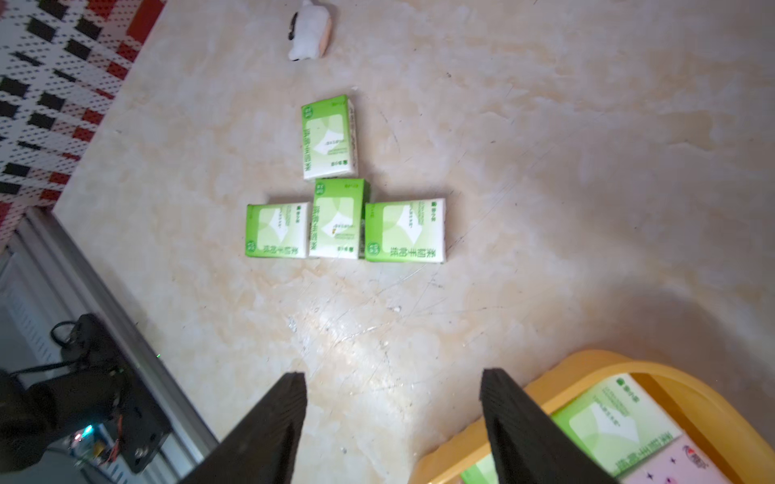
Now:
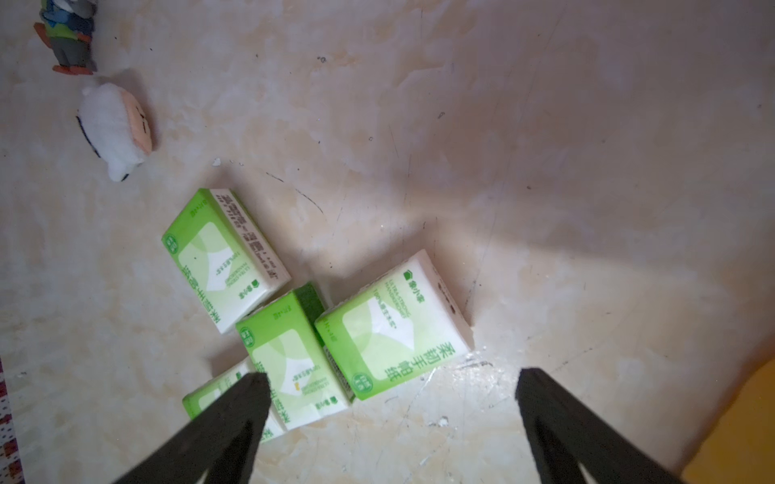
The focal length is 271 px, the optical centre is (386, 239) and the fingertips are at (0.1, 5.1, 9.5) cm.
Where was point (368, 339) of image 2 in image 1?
[392, 225]
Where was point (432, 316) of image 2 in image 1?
[434, 232]
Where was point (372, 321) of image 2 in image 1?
[400, 217]
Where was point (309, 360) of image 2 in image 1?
[350, 220]
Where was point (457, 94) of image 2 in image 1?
[507, 137]
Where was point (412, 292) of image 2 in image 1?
[431, 213]
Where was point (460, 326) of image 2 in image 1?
[443, 249]
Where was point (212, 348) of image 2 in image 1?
[278, 190]
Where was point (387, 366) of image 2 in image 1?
[393, 246]
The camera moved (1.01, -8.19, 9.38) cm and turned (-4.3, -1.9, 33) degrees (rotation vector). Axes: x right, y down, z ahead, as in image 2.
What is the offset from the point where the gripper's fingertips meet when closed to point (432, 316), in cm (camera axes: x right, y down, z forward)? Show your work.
Match in image 1: (434, 232)
Lens distortion: small
With the camera's turn undone = (434, 232) rotated by (4.3, 1.9, -33) degrees = (426, 185)
Disparity in y = 185 - 316 = -131 px
Pixels from centre = 185 - 239 = -54 px
Depth = (focal length * move down - pixels from centre * move ahead) / disparity = (271 * (-8.19) - (-54) * 9.38) / (-131) = (-2219.49 - (-506.52)) / (-131) = -1712.97 / (-131) = 13.1 cm
Right of the camera ≈ 2.2 cm
Down from the camera ≈ 3.5 cm
Offset = (right, down, depth) - fingertips = (2.2, 3.5, 13.1) - (0.1, 5.1, 9.5) = (2.1, -1.6, 3.6) cm
Between the fingers? no
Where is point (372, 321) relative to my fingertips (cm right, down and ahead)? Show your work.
Match in image 1: (400, 217)
Lens distortion: small
With the camera's turn undone = (400, 217) rotated by (4.3, 1.9, -33) degrees = (389, 191)
Disparity in y = 191 - 321 = -130 px
Pixels from centre = 191 - 239 = -48 px
Depth = (focal length * move down - pixels from centre * move ahead) / disparity = (271 * (-8.19) - (-48) * 9.38) / (-130) = (-2219.49 - (-450.24)) / (-130) = -1769.25 / (-130) = 13.6 cm
Right of the camera ≈ -0.7 cm
Down from the camera ≈ 3.8 cm
Offset = (right, down, depth) - fingertips = (-0.7, 3.8, 13.6) - (0.1, 5.1, 9.5) = (-0.8, -1.3, 4.1) cm
Between the fingers? no
